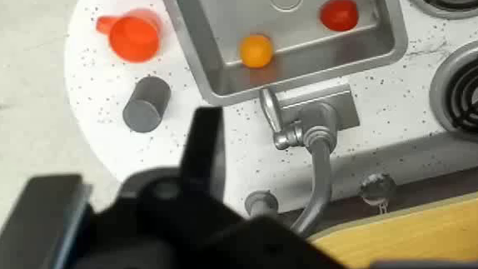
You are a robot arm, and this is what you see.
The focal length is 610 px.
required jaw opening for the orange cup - 0.056 m
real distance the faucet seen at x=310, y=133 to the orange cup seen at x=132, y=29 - 0.221 m
